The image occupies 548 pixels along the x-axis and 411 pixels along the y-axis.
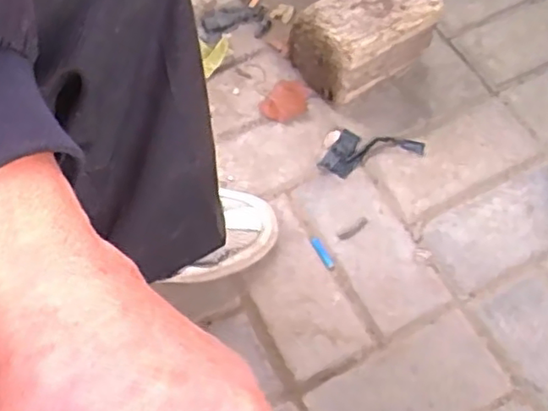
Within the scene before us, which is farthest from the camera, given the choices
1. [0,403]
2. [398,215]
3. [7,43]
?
[398,215]

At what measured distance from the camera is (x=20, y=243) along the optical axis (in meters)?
0.188

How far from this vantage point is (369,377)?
0.663 meters

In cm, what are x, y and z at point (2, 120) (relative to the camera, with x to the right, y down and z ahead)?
(-8.7, -2.7, 19.5)

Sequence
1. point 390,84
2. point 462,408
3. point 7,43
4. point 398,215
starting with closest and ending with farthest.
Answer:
point 7,43, point 462,408, point 398,215, point 390,84

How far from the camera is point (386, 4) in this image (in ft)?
2.381

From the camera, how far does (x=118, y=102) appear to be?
0.413 meters

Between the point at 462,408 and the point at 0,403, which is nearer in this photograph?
the point at 0,403

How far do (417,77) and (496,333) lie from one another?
33.9 centimetres

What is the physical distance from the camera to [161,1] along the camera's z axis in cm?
38.0

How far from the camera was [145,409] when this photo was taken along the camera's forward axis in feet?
0.616

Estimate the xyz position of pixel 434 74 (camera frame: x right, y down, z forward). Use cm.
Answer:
(21.2, -17.4, 84.1)

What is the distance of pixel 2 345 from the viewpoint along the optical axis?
18.2 centimetres

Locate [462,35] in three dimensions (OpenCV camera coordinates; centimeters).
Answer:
(25.9, -23.5, 87.2)

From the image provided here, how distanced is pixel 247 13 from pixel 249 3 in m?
0.024

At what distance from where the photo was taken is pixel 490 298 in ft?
2.303

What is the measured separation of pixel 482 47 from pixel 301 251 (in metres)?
0.400

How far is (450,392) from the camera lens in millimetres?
658

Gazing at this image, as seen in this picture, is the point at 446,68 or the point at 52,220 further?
the point at 446,68

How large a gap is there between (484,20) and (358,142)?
0.914 ft

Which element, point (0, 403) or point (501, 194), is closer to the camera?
point (0, 403)

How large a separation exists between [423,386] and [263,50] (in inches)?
18.31

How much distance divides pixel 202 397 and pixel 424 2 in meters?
0.638
